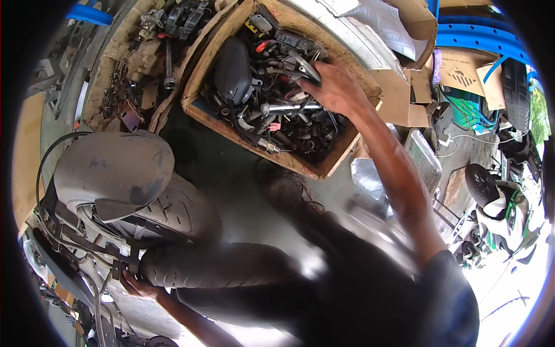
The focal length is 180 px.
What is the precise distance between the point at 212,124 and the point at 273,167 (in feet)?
0.71

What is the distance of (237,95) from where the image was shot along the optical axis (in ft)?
0.99

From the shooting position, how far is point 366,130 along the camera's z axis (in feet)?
0.81

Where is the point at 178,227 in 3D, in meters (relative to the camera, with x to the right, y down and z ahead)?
(-0.172, 0.077, 0.244)

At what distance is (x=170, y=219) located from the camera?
0.23m

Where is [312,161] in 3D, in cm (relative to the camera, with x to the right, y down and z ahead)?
(6.9, -4.6, 43.8)

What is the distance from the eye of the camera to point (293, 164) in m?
0.39

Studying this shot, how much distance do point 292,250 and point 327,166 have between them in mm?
525

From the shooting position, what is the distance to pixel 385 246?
74.3 centimetres

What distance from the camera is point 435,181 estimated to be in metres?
0.65

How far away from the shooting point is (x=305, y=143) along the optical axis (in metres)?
0.43

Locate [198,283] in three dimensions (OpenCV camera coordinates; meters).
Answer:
(-0.159, 0.192, 0.259)

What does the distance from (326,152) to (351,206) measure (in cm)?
31.0

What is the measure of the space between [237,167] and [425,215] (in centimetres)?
44.0

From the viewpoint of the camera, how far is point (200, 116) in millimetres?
294

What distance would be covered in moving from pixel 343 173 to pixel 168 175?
493 millimetres

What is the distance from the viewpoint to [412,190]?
0.779 feet
